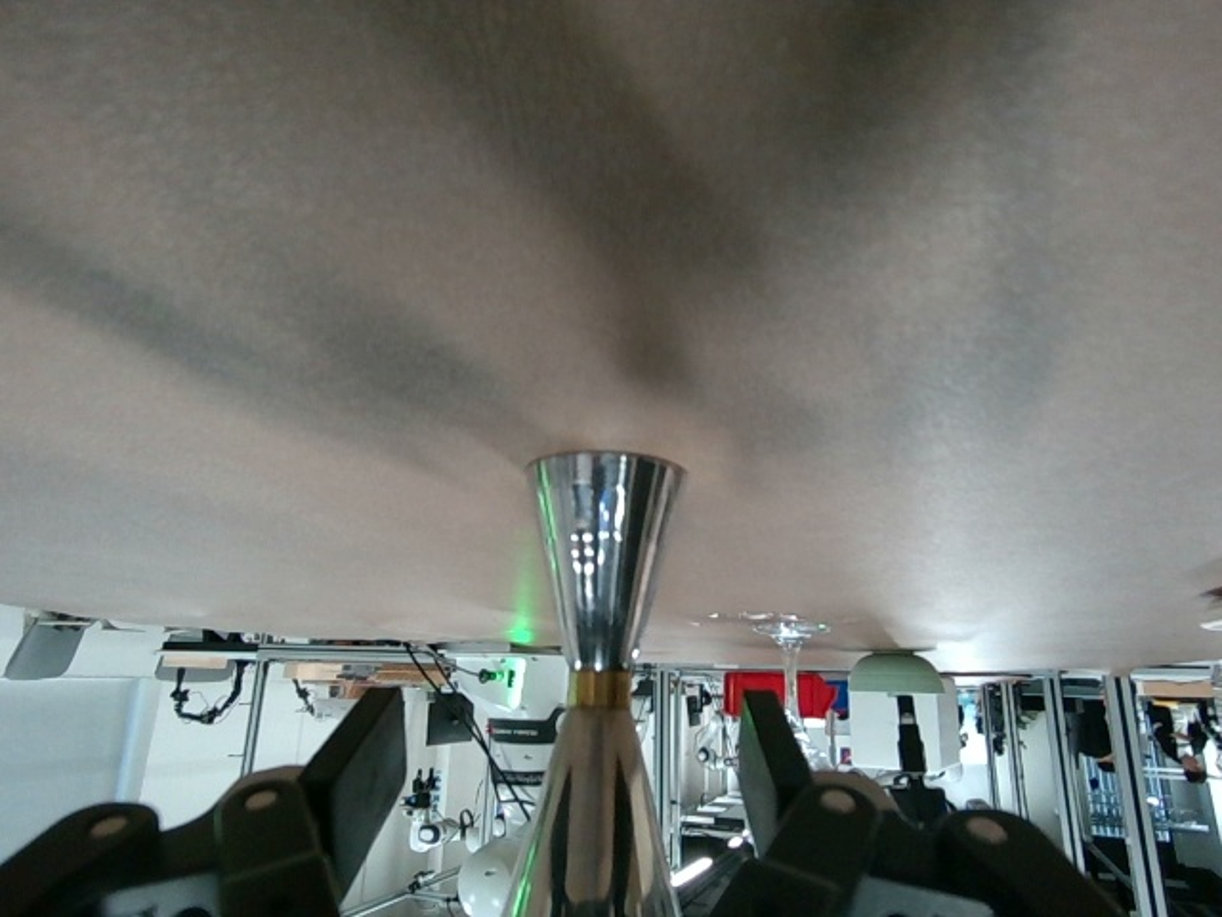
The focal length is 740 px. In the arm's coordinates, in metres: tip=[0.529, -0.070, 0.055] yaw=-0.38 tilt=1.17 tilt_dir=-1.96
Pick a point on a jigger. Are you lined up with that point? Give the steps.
Jigger: pixel (602, 554)
Spot straight below the gripper: (570, 746)
Error right in the picture ≈ 0.007 m
Error up in the picture ≈ 0.003 m
Picture right, in the arm's axes = (cos(yaw), sin(yaw)) = (cos(-0.38), sin(-0.38)) = (0.929, -0.371)
Picture up, in the arm's axes = (-sin(yaw), cos(yaw)) = (0.371, 0.929)
Move = error right × picture right + error up × picture up = 0.007 × (0.929, -0.371) + 0.003 × (0.371, 0.929) = (0.008, 0.000) m
Goal = tip + move = (0.529, -0.070) + (0.008, 0.000) = (0.537, -0.070) m
Length of the move = √(0.008² + 0.000²) = 0.008 m
Lined up (within 0.02 m)? 0.008 < 0.02, so yes
